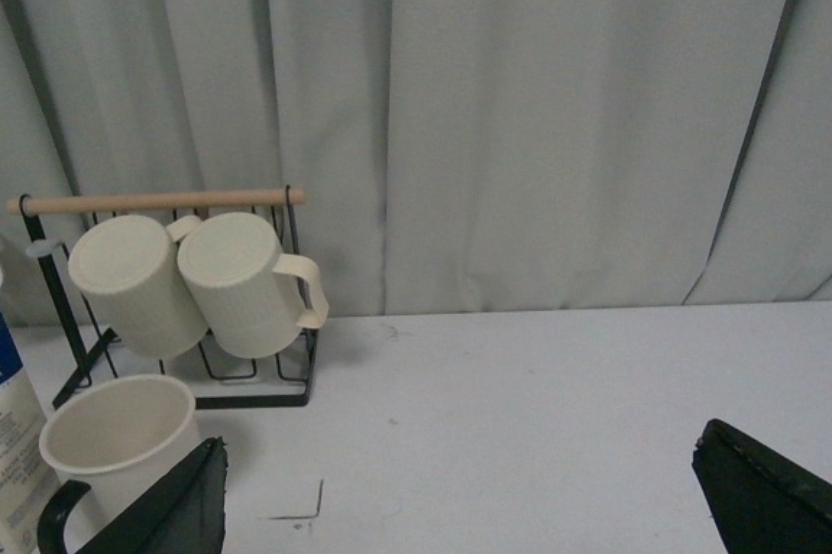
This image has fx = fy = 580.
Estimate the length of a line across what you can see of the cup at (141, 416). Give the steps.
Real size ~ 9.3 cm
Endpoints: (68, 479), (181, 383)
Size in the image = sqrt((181 - 68)**2 + (479 - 383)**2) = 148 px
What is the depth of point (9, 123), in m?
0.491
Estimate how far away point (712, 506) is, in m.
0.095
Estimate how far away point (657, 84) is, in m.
0.488
